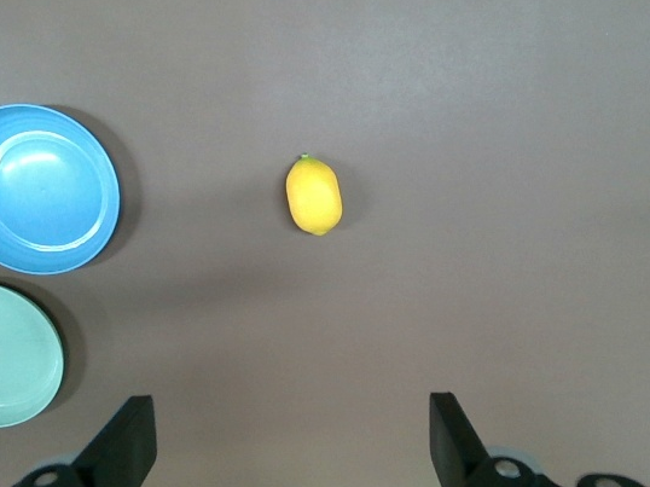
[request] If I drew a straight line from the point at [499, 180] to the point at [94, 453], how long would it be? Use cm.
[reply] It's about 53.1 cm.
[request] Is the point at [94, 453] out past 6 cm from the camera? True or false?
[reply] True.
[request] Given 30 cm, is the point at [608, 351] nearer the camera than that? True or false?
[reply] False.
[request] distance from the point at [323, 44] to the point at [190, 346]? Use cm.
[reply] roughly 40.6 cm
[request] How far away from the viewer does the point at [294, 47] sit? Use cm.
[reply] Roughly 52.1 cm.
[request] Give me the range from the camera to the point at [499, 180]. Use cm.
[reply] 55.8 cm or so.
